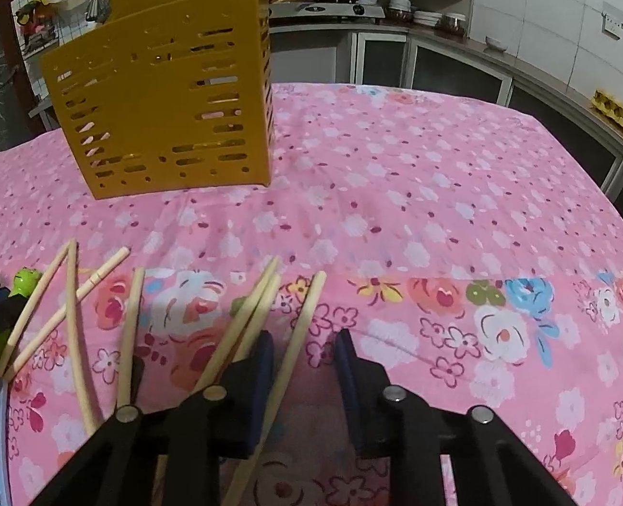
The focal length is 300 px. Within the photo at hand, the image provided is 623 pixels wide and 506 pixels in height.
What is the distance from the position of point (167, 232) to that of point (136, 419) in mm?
128

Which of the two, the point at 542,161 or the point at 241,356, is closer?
the point at 241,356

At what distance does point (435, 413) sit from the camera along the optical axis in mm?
72

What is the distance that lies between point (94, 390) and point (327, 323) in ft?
0.394

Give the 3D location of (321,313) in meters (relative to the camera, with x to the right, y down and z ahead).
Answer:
(0.005, 0.028, 0.134)

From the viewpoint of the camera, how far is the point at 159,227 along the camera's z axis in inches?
6.65

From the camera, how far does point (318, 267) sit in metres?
0.151

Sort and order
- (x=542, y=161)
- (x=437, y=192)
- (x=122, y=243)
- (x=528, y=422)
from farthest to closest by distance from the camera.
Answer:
(x=542, y=161) → (x=437, y=192) → (x=122, y=243) → (x=528, y=422)

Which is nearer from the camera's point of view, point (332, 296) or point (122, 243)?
point (332, 296)

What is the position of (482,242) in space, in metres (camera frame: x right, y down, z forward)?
(0.109, -0.007, 0.166)

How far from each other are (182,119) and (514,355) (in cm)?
22.8

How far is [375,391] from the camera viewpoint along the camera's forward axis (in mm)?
85

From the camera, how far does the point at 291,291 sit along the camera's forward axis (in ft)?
0.465

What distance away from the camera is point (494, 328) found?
12.8 cm

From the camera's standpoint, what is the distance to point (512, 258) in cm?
15.8

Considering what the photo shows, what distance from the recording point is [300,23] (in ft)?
2.781

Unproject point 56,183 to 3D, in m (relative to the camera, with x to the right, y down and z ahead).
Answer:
(-0.254, -0.073, 0.208)

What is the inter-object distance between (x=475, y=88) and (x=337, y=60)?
577 millimetres

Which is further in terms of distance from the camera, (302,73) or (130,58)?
(302,73)

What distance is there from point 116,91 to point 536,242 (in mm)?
296

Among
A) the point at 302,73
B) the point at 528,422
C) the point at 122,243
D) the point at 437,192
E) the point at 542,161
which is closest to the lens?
the point at 528,422

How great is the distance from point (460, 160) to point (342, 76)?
110.8 cm

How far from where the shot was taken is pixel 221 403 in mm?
71
